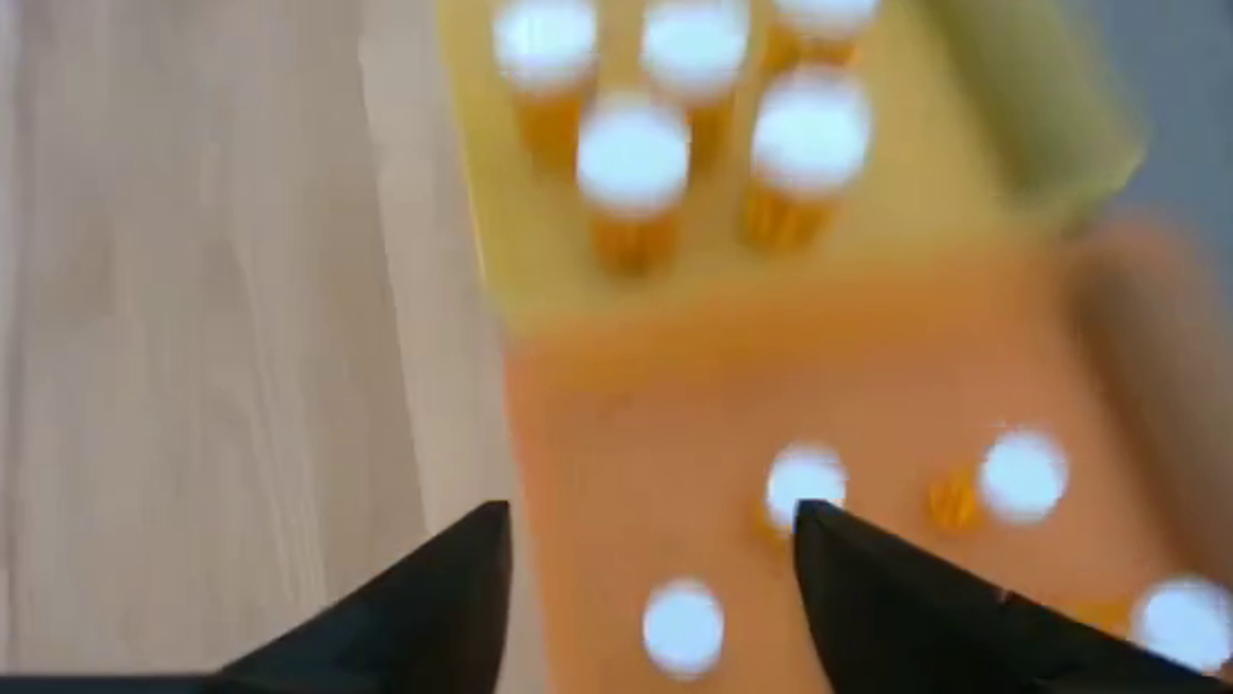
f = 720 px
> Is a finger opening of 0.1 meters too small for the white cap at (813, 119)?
No.
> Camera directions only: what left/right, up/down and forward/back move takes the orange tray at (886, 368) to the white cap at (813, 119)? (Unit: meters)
Left: 0.044 meters, up: 0.092 meters and back: 0.039 meters.
